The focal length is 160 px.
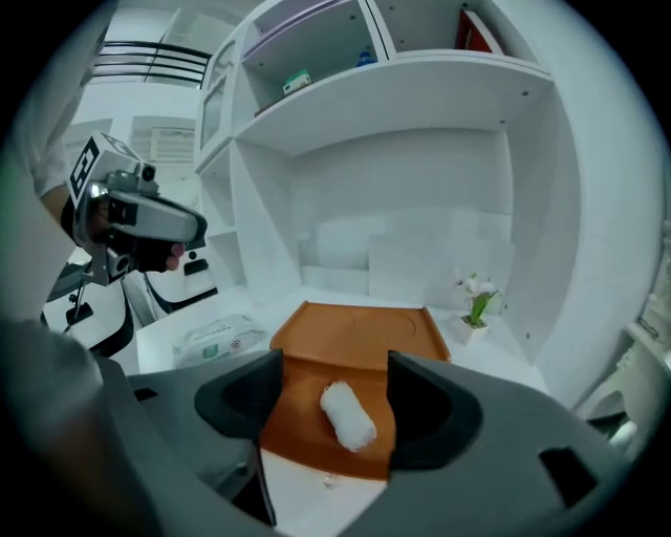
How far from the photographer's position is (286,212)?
1.656 feet

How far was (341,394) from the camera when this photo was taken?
0.521 feet

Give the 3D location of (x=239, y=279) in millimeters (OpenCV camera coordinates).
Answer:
(-430, 43, 632)

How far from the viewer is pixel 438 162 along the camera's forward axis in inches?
13.42

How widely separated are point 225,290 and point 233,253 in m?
0.159

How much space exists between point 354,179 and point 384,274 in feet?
1.044

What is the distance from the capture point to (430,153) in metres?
0.343

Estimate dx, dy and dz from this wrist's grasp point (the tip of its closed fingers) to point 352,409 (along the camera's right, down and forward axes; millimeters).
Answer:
(24, 99, 32)

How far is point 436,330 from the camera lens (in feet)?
0.667

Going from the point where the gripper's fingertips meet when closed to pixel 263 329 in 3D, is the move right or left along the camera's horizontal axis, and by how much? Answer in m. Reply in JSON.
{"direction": "left", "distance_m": 0.159}

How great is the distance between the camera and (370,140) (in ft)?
1.321

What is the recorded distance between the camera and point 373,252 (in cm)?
46.3

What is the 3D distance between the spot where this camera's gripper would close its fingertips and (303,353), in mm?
117

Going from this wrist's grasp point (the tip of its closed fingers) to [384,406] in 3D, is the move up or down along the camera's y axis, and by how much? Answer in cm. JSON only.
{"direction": "down", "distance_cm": 11.8}

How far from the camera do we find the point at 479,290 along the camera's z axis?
22.6 cm

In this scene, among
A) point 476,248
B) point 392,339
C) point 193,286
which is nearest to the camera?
point 392,339

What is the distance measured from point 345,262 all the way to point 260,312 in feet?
1.111

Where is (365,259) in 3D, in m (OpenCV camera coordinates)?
(0.099, -0.036, 0.548)

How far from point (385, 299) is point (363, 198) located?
0.331 m

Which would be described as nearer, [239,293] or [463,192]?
[463,192]

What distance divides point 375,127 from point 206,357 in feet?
2.205

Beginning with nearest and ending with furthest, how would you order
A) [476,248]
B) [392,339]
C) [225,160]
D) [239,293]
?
[392,339]
[476,248]
[225,160]
[239,293]

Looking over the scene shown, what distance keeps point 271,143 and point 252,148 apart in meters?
0.061

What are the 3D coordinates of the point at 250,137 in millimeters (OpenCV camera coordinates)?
(-234, -355, 320)

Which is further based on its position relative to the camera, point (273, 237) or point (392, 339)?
point (273, 237)

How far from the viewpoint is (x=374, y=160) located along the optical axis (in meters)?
0.422

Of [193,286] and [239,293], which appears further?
[193,286]
